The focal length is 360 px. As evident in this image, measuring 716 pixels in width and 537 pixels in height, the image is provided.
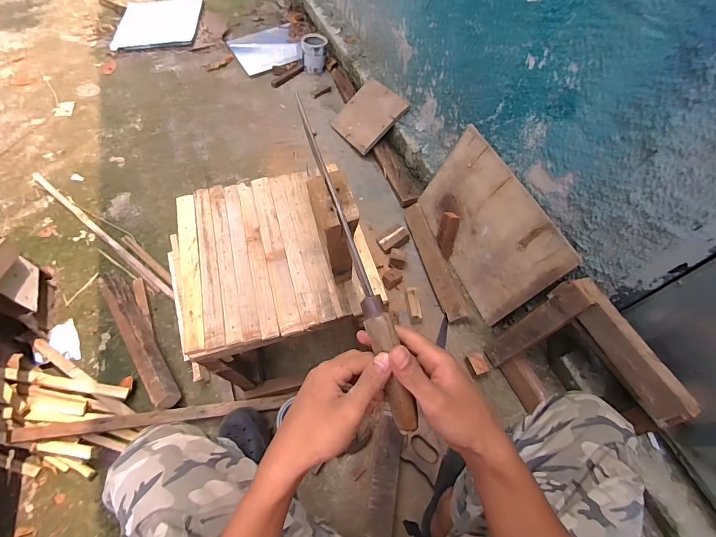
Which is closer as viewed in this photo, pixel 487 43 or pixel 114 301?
pixel 487 43

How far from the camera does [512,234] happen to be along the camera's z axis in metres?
1.002

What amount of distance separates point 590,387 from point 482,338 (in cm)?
29.2

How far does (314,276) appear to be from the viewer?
2.289 feet

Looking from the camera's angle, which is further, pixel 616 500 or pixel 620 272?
pixel 620 272

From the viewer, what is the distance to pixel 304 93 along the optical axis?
1.588 meters

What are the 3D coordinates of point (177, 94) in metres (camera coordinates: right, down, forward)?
(-0.840, -0.809, 1.653)

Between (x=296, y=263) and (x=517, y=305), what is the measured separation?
669mm

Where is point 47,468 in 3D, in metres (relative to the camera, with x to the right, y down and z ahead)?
(-0.766, 0.492, 0.875)

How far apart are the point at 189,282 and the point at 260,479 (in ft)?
1.616

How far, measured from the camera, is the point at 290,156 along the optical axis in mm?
1443

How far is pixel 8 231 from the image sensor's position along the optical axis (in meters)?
1.276

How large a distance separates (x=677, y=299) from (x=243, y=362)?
3.154 feet

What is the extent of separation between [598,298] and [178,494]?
0.828 m

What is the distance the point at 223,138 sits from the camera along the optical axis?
1.497 metres

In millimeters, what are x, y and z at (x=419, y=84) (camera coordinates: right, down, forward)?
(221, -662, 1275)

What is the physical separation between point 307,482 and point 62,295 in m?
0.966

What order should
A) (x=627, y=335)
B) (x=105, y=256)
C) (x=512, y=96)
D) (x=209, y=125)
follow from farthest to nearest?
(x=209, y=125) > (x=105, y=256) > (x=512, y=96) > (x=627, y=335)

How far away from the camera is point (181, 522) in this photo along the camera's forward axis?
0.412 m

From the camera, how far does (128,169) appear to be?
1424 mm

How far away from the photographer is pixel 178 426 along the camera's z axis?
48.0 cm

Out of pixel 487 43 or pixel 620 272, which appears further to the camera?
pixel 487 43

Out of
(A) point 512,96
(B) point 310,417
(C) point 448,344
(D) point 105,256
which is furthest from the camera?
(D) point 105,256
